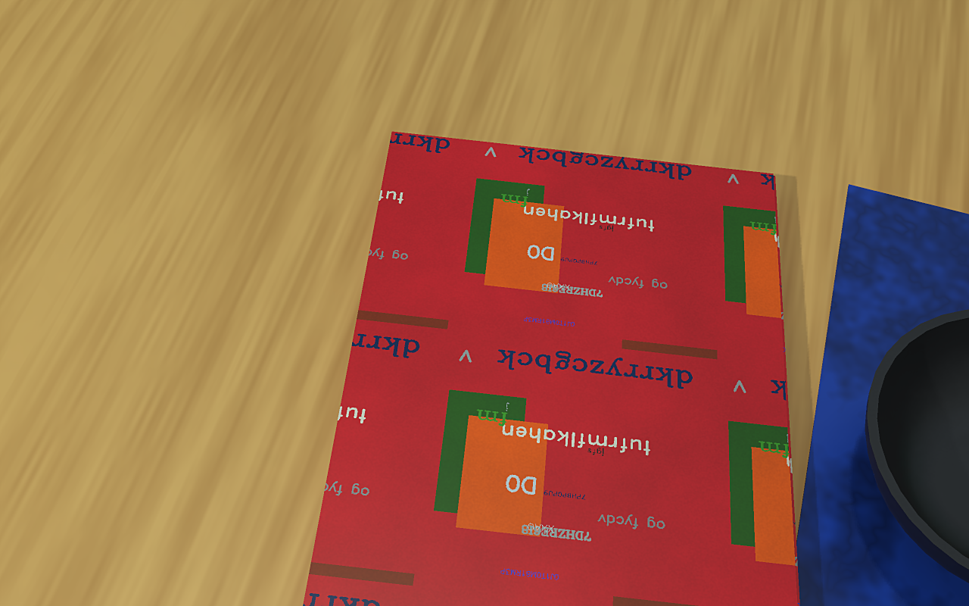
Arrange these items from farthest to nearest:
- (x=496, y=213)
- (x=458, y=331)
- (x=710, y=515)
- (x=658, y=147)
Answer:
(x=658, y=147) → (x=496, y=213) → (x=458, y=331) → (x=710, y=515)

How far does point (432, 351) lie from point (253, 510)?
2.94 inches

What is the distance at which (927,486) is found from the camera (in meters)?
0.38

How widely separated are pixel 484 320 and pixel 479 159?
7.0 centimetres

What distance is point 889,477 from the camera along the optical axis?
349 mm

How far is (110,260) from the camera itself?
41.7 cm

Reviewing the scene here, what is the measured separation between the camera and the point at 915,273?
0.43 meters

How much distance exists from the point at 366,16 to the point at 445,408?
0.624ft

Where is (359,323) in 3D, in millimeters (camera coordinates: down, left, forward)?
(7, 40, 396)

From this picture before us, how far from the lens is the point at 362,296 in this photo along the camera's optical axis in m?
0.40

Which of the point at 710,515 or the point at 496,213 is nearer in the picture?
the point at 710,515

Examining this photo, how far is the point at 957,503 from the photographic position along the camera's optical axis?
377mm

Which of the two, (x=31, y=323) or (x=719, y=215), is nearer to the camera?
(x=31, y=323)

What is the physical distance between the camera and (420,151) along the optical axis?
0.44 meters

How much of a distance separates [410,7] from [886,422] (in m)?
0.25

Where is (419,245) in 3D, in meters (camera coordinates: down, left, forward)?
(-0.019, 0.022, 0.416)

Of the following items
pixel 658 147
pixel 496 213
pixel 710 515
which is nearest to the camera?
pixel 710 515

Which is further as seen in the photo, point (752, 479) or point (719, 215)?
point (719, 215)

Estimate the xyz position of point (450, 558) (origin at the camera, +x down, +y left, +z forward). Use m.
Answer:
(0.073, 0.010, 0.352)

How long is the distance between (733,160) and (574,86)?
0.07 m

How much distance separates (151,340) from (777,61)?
268 millimetres

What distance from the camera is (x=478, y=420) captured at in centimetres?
37.8

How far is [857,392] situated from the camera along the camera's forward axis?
0.40 meters
